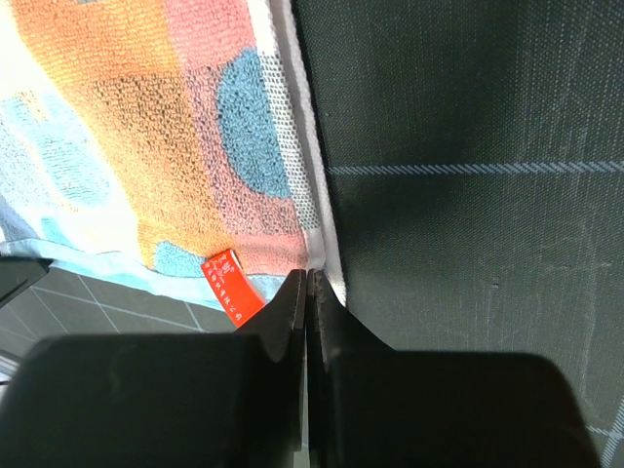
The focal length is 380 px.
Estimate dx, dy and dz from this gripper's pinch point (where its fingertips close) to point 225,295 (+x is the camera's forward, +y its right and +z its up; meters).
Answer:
(0.020, -0.036, -0.010)

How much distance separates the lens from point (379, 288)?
0.487 ft

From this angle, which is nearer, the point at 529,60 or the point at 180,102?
the point at 529,60

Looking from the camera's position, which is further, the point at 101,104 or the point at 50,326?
the point at 50,326

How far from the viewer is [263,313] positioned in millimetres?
98

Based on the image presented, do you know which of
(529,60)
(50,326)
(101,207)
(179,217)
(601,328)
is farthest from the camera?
(50,326)

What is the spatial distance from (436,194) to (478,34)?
0.145ft

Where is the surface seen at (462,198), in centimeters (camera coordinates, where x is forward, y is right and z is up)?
(11.2, 4.4, 1.0)

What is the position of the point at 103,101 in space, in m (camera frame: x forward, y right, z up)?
(0.144, -0.080, 0.050)

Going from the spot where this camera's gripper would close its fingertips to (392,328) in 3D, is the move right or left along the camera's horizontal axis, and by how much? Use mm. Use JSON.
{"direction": "right", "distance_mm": 36}

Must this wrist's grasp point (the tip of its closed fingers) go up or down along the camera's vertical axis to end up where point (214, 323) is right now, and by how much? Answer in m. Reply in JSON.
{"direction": "down", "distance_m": 0.035}

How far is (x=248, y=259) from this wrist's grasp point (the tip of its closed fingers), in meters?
0.031

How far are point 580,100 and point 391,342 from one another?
0.113 m

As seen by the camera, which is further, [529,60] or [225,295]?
[225,295]

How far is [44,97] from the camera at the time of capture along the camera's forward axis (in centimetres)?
15.7

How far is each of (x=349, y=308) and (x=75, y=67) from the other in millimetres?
141

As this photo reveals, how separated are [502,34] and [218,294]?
13.9 cm

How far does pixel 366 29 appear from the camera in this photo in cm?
9.8

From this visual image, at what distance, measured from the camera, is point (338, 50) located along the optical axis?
0.103 m

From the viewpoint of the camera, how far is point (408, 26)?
0.093m

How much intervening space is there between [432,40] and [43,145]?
0.592 feet

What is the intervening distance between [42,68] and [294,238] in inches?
4.66

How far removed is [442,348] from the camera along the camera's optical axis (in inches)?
6.00

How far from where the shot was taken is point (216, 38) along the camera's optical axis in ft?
0.363

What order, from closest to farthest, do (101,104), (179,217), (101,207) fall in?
(101,104) → (179,217) → (101,207)

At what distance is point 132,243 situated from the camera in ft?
0.659

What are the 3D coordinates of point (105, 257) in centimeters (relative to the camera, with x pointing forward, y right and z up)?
(22.7, -12.4, -1.5)
